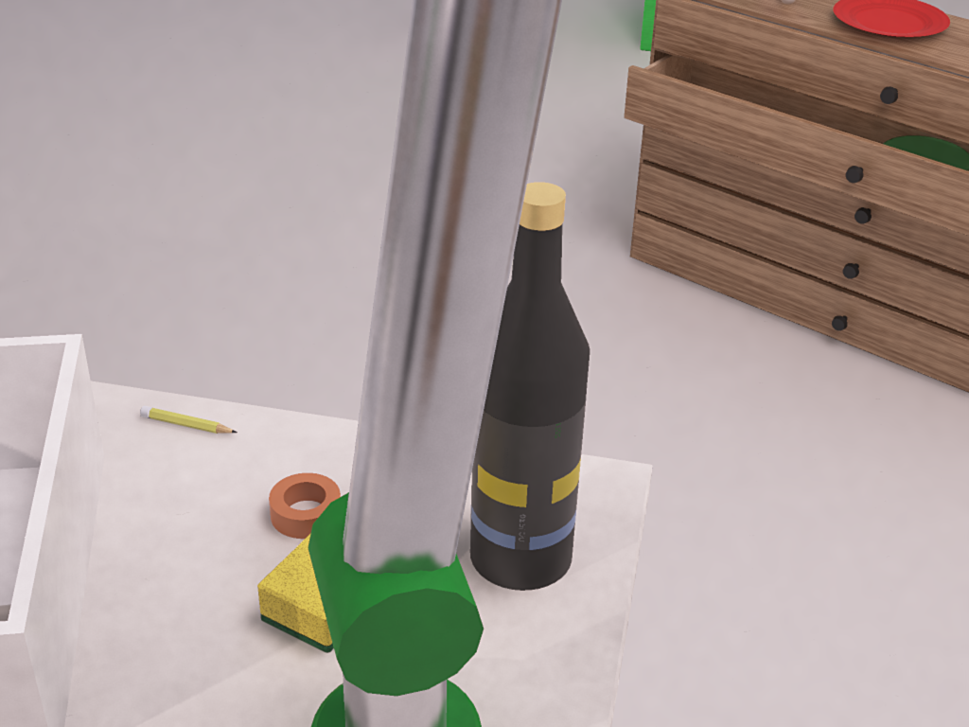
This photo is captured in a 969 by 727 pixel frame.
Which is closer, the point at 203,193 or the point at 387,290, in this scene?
the point at 387,290

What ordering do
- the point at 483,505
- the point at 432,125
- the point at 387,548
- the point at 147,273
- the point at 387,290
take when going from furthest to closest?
the point at 147,273
the point at 483,505
the point at 387,548
the point at 387,290
the point at 432,125

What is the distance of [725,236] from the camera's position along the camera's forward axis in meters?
2.425

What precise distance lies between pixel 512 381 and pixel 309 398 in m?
1.397

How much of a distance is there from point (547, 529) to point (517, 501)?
36 millimetres

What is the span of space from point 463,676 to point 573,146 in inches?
87.72

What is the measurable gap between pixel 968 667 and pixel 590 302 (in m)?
0.981

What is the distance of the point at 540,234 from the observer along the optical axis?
2.655ft

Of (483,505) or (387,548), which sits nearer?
(387,548)

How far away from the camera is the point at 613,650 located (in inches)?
35.82

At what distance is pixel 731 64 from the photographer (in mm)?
2255

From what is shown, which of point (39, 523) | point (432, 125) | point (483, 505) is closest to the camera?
point (432, 125)

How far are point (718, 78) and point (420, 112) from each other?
1.979m

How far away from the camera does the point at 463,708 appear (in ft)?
2.698

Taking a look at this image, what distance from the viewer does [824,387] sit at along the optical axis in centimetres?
227.1

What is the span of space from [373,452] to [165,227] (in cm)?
210.4

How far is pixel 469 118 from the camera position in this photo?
21.75 inches

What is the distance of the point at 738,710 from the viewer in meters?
1.700

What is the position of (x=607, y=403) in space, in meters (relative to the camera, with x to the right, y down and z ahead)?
(0.206, 0.067, 2.219)

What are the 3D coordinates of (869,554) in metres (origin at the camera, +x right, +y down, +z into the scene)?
(0.562, 0.279, 1.940)

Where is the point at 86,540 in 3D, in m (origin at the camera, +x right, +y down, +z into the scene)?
(-0.288, 0.129, 0.962)

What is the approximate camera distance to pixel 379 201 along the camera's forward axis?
2.765m
